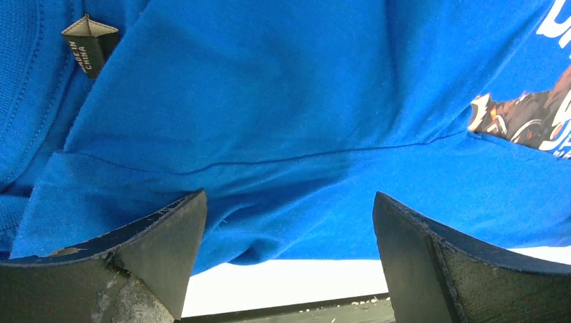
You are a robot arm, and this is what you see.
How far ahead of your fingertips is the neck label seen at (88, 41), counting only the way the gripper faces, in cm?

1.2 centimetres.

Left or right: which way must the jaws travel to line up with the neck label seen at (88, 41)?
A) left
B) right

A) left

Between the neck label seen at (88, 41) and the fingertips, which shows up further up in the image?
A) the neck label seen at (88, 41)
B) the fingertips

A) the neck label seen at (88, 41)

